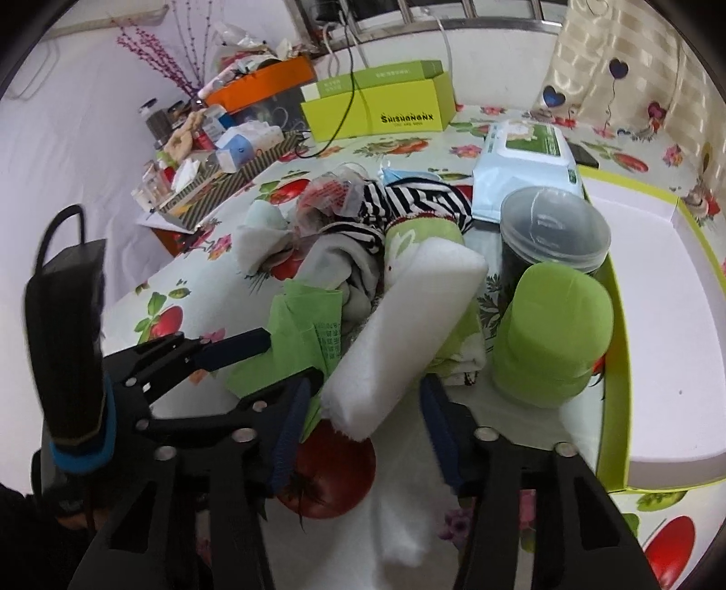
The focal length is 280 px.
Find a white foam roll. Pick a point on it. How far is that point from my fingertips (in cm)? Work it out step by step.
Where the fingertips would meet: at (364, 385), depth ≈ 12.9 cm
White foam roll: at (427, 302), depth ≈ 11.5 cm
Ahead = object depth - fingertip depth = 11.5 - 12.9 = -1.4 cm
Right of the fingertips ≈ 2.6 cm
Down from the fingertips ≈ -3.9 cm
Straight-line distance = sqrt(ahead^2 + right^2 + down^2) = sqrt((-1.4)^2 + 2.6^2 + (-3.9)^2) = 4.9 cm
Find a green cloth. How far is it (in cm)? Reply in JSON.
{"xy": [303, 324], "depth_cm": 16.1}
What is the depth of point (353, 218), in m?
0.195
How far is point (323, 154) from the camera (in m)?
0.432
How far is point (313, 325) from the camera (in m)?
0.157
